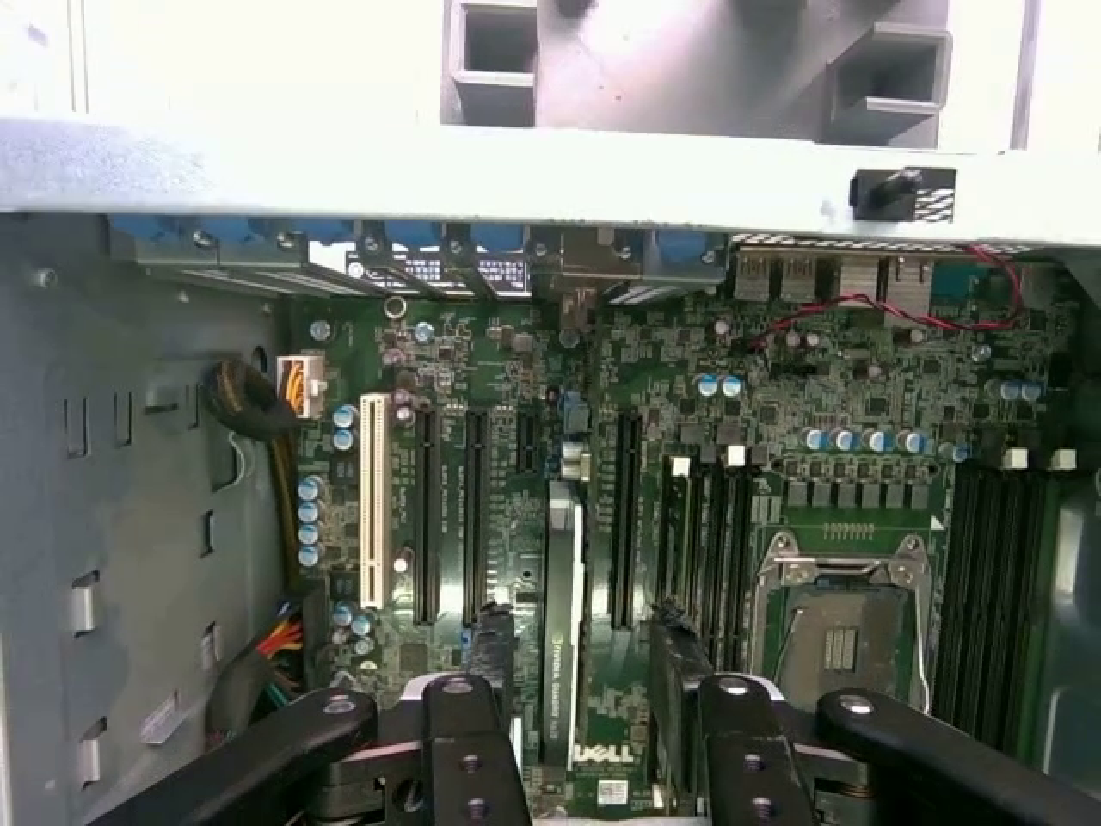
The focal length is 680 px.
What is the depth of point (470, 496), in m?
0.279
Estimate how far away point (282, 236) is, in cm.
16.0
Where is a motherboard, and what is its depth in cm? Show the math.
Pixel: (716, 465)
Endpoints: (301, 571), (959, 515)
Size in pixels = sqrt((959 - 301)^2 + (571 - 515)^2) = 660 px
Actual size: about 27.7 cm
Depth = focal length * actual size / size in pixels = 680 * 27.7 / 660 = 28.5 cm
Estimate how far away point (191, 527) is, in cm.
21.1
